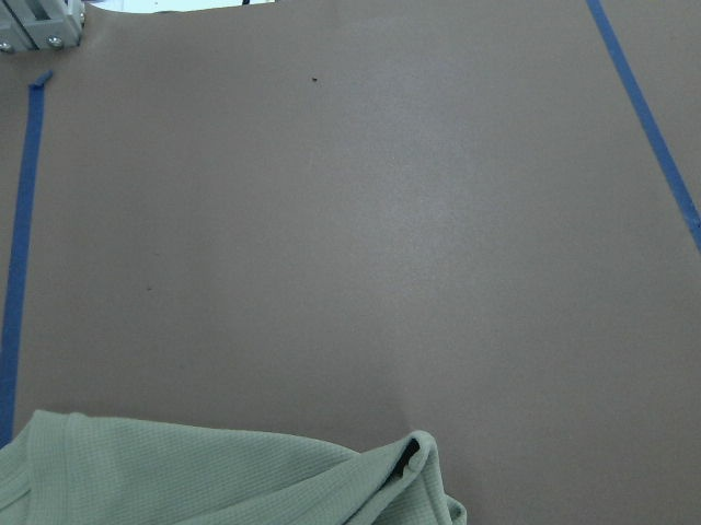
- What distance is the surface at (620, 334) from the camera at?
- 27.9 centimetres
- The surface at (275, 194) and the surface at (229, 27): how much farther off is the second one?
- 5.5 centimetres
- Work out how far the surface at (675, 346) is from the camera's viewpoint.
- 27.6 centimetres
